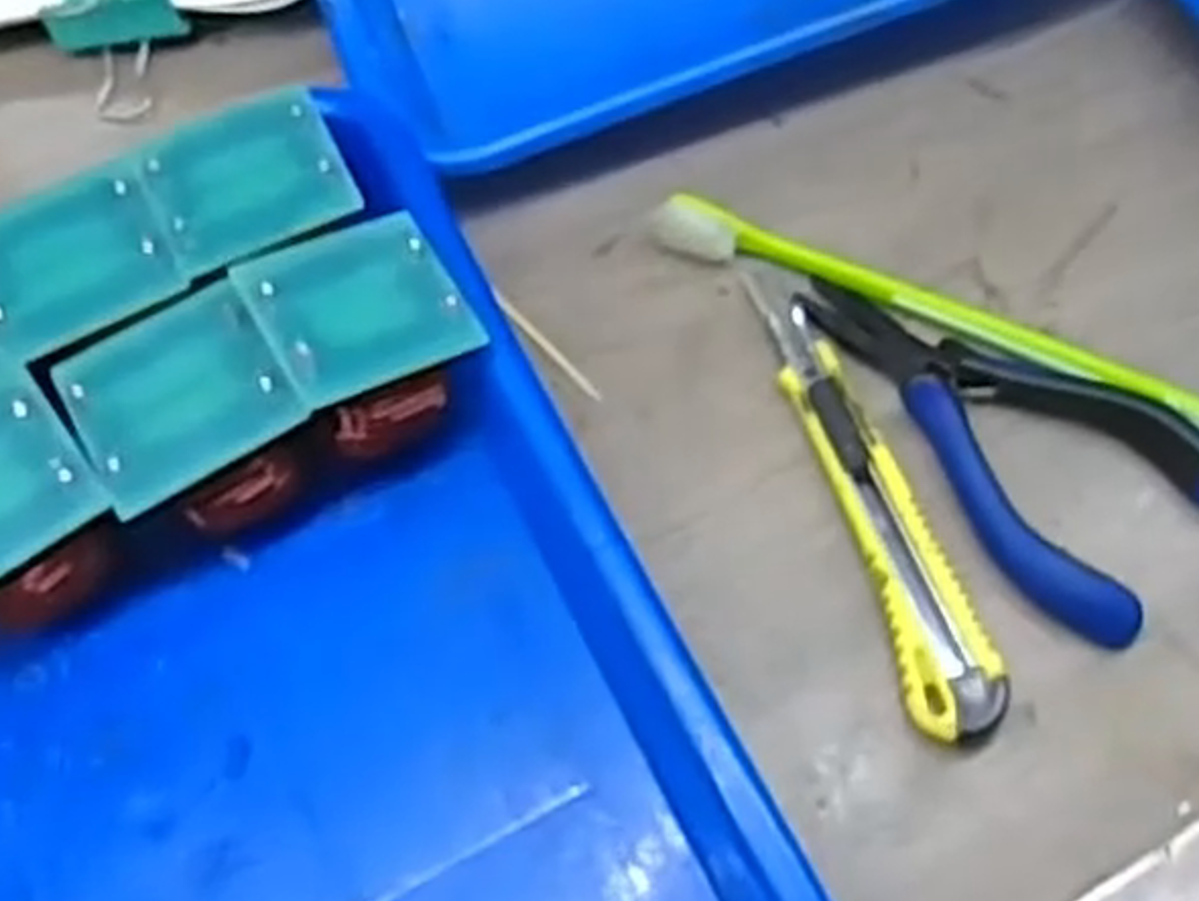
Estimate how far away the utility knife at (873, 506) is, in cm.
37.6
